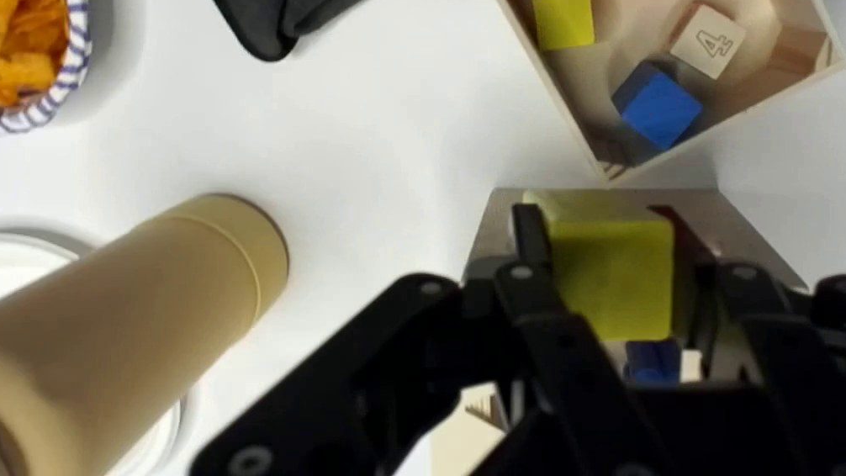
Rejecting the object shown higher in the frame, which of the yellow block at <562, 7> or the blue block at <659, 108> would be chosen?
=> the blue block
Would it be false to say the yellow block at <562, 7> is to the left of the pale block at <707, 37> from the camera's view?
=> no
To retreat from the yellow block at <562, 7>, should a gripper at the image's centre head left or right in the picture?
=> left
